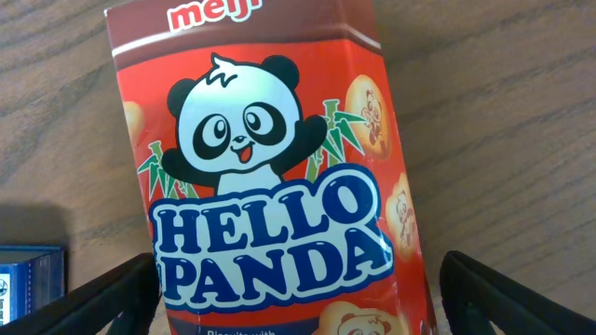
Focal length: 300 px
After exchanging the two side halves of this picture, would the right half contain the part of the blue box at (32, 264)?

yes

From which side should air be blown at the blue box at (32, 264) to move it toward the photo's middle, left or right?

left

